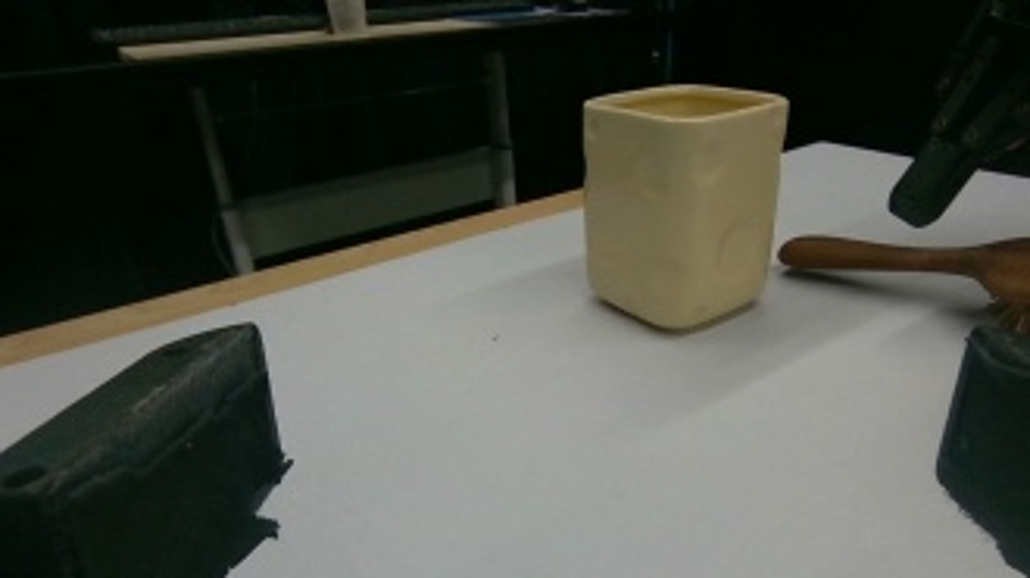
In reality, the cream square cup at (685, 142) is 3.8 inches wide.
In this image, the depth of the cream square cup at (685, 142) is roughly 11.8 inches.
